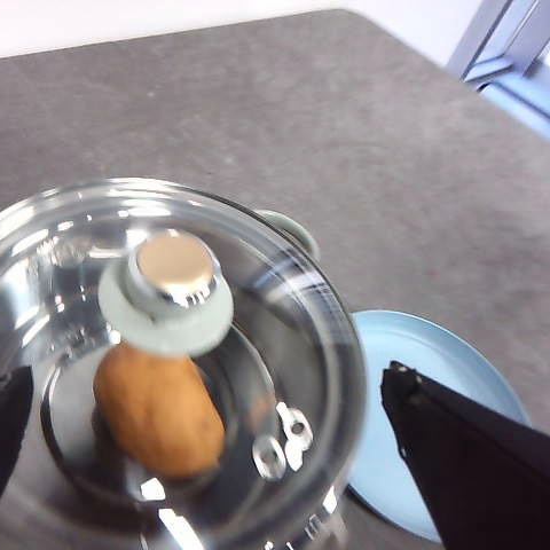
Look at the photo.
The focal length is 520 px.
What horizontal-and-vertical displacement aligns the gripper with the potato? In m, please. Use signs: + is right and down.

(-0.031, +0.108)

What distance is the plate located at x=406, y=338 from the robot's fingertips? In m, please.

0.418

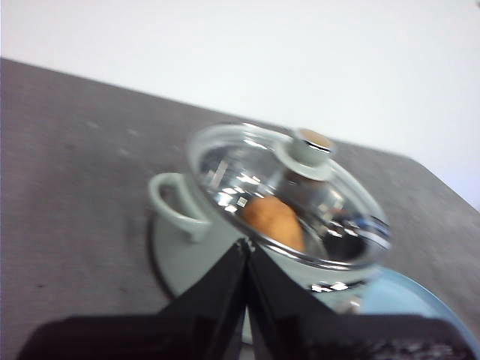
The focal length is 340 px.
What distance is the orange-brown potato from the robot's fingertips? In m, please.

0.233

